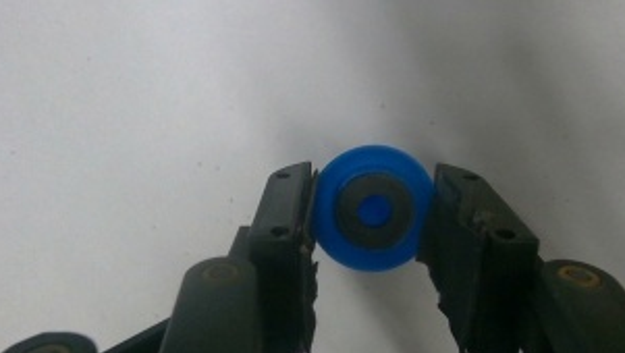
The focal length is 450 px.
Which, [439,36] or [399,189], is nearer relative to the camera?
[399,189]

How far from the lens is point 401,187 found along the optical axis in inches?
3.31

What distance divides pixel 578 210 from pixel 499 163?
0.028 meters

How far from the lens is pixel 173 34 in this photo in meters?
0.128

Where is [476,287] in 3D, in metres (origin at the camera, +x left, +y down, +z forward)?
(-0.027, 0.018, 0.072)

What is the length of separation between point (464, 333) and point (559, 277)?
19 millimetres

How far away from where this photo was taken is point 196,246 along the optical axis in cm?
13.4

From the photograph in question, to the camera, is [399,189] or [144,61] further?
[144,61]

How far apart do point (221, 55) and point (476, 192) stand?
81 mm

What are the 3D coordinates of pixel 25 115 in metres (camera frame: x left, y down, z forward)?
(0.082, -0.018, 0.131)

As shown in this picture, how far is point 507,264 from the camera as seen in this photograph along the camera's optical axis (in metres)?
0.070

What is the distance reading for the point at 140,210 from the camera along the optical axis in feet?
0.436

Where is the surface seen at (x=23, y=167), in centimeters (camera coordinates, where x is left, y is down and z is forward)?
(8.3, -0.3, 13.3)

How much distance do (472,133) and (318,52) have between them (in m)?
0.049

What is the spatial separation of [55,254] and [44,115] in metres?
0.041

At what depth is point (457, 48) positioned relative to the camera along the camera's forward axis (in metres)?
0.126

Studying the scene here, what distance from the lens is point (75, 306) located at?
0.136m

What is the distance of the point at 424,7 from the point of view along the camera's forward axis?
0.125 m

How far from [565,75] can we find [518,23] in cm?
2.0

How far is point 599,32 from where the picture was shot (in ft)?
0.407

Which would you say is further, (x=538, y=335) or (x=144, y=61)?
(x=144, y=61)
